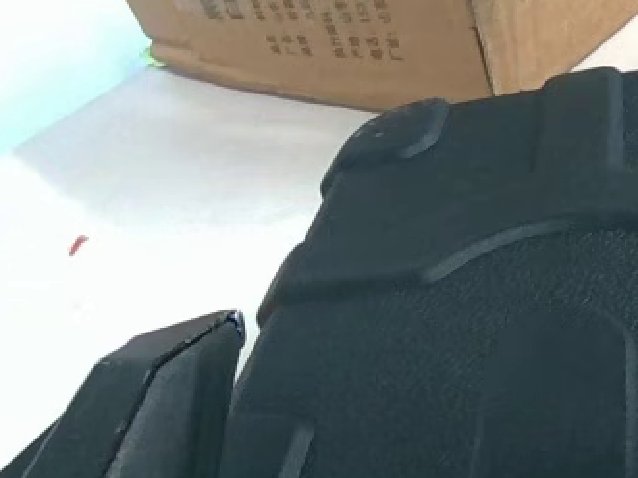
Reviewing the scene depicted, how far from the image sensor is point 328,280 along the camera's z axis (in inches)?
5.34

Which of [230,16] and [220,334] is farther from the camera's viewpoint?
[230,16]

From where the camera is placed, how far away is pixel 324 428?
109mm

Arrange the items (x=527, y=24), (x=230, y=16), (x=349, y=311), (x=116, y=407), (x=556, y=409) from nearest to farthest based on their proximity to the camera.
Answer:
1. (x=116, y=407)
2. (x=556, y=409)
3. (x=349, y=311)
4. (x=527, y=24)
5. (x=230, y=16)

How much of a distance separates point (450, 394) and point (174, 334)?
0.039 m

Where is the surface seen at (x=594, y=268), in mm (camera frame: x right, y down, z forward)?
(42, 4, 114)

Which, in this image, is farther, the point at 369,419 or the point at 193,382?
the point at 369,419

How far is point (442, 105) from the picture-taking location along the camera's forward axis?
18.8 cm

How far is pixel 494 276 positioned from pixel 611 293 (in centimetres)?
2.0

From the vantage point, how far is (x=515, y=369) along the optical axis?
0.340ft

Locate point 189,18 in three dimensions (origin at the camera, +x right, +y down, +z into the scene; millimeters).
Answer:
(-59, -103, 378)

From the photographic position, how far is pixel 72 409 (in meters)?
0.073

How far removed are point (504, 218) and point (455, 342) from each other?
0.090ft

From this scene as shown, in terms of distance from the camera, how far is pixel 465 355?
0.109 metres

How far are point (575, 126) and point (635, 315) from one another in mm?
53

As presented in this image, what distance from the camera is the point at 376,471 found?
0.099 meters

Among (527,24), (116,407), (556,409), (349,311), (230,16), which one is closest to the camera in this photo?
(116,407)

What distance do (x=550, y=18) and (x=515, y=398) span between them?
206 mm

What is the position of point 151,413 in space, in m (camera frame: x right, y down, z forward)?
(-0.015, 0.016, 0.073)

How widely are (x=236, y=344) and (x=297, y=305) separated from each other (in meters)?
0.038

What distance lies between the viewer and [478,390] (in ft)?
0.339

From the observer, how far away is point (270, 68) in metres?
0.350

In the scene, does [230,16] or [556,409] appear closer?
[556,409]
